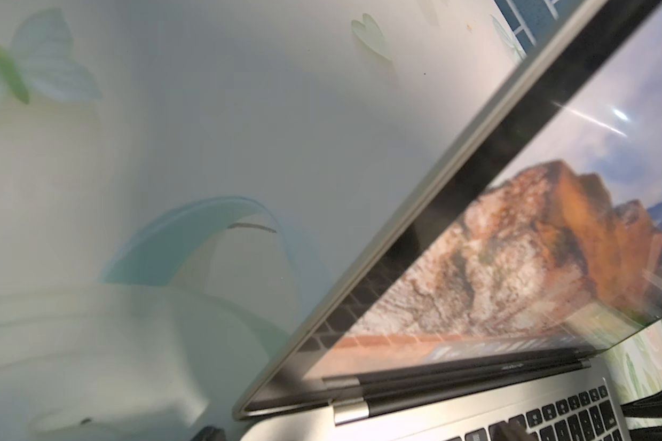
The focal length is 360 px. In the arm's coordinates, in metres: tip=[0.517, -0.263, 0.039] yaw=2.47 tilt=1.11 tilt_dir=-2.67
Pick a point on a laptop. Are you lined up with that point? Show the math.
Laptop: at (472, 347)
Spot straight below the gripper: (326, 430)
Offset right in the picture ≈ 0.050 m
Offset up in the picture ≈ 0.026 m
Picture right, in the arm's axes = (cos(yaw), sin(yaw)) = (cos(2.47), sin(2.47)) = (-0.783, 0.622)
Picture up, in the arm's axes = (-sin(yaw), cos(yaw)) = (-0.622, -0.783)
Move = offset right × picture right + offset up × picture up = 0.050 × (-0.783, 0.622) + 0.026 × (-0.622, -0.783) = (-0.055, 0.011) m
Goal = tip + move = (0.517, -0.263) + (-0.055, 0.011) = (0.462, -0.252) m
Distance to move = √((-0.055)² + 0.011²) = 0.056 m
Lined up (within 0.02 m)? 0.056 ≥ 0.02, so no
